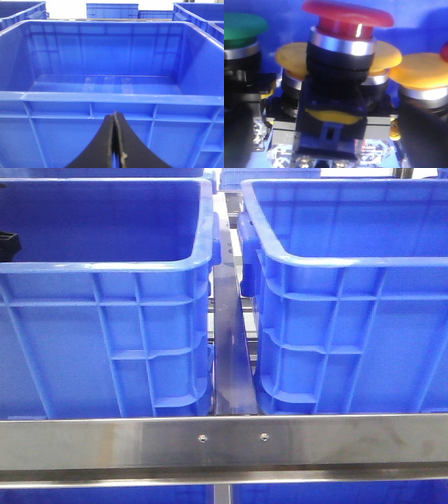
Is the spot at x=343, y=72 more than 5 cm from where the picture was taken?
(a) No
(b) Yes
b
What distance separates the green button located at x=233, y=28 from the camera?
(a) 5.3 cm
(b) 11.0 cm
b
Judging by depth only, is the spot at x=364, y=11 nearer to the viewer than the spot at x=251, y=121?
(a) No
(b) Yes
b
